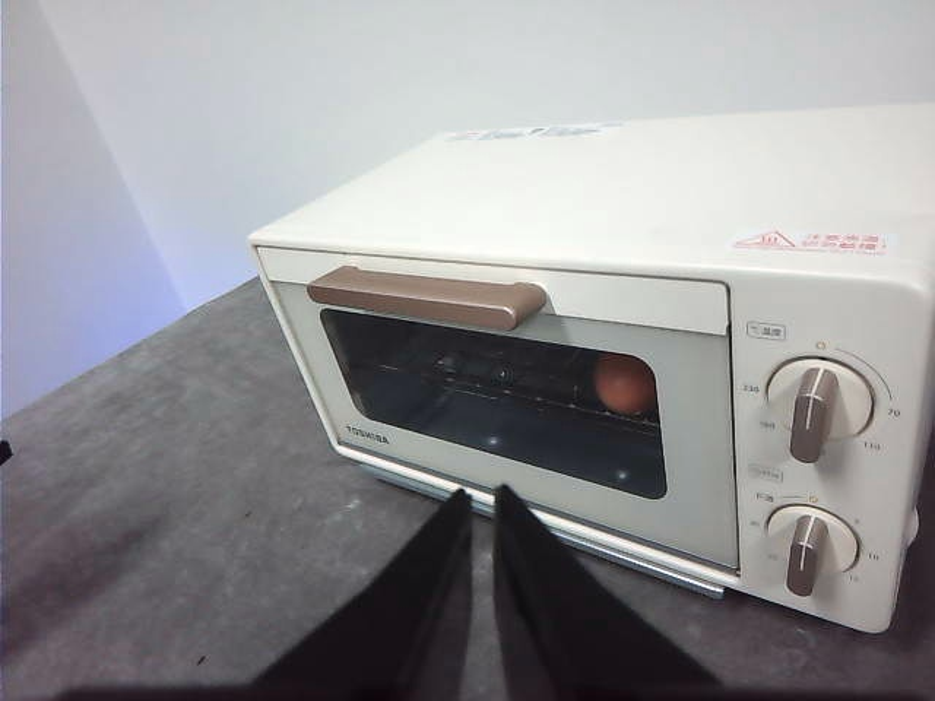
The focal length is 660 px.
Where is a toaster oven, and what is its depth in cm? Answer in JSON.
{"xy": [658, 324], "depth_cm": 27.4}
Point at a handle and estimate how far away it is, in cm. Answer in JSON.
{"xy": [491, 305], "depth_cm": 28.9}
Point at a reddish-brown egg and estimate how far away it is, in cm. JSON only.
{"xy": [624, 380], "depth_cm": 31.8}
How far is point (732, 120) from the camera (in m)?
0.40
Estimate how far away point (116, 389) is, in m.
0.73
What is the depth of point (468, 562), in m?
0.11
